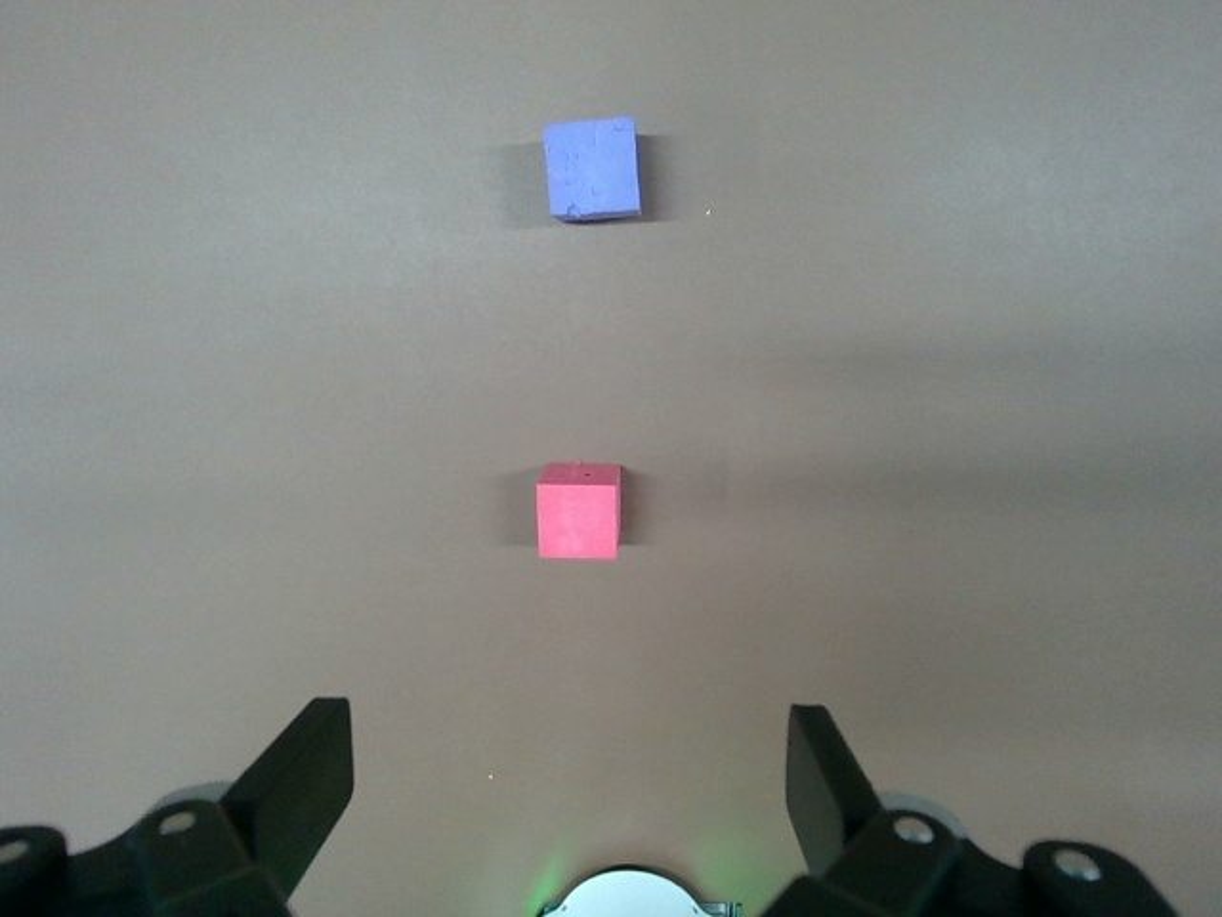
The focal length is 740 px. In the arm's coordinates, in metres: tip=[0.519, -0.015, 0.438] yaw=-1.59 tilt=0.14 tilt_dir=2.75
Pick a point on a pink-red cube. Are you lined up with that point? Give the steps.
Pink-red cube: pixel (575, 495)
Spot straight below the gripper: (631, 426)
Gap right in the picture ≈ -0.040 m
Gap up in the picture ≈ -0.043 m
Picture right, in the arm's axes = (cos(yaw), sin(yaw)) = (cos(-1.59), sin(-1.59)) = (-0.019, -1.000)
Picture up, in the arm's axes = (-sin(yaw), cos(yaw)) = (1.000, -0.019)
Move = gap right * picture right + gap up * picture up = -0.040 * (-0.019, -1.000) + (-0.043) * (1.000, -0.019) = (-0.042, 0.041) m
New position = tip + move = (0.519, -0.015) + (-0.042, 0.041) = (0.477, 0.026) m
Distance to move = sqrt((-0.042)^2 + 0.041^2) = 0.059 m
Lined up (within 0.02 m)? 0.059 >= 0.02, so no
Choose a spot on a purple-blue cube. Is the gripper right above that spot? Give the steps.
Purple-blue cube: pixel (592, 153)
Spot straight below the gripper: (631, 426)
Gap right in the picture ≈ -0.021 m
Gap up in the picture ≈ 0.195 m
Picture right, in the arm's axes = (cos(yaw), sin(yaw)) = (cos(-1.59), sin(-1.59)) = (-0.019, -1.000)
Picture up, in the arm's axes = (-sin(yaw), cos(yaw)) = (1.000, -0.019)
Move = gap right * picture right + gap up * picture up = -0.021 * (-0.019, -1.000) + 0.195 * (1.000, -0.019) = (0.195, 0.017) m
New position = tip + move = (0.519, -0.015) + (0.195, 0.017) = (0.714, 0.002) m
Distance to move = sqrt(0.195^2 + 0.017^2) = 0.196 m
Lined up (within 0.02 m)? 0.196 >= 0.02, so no
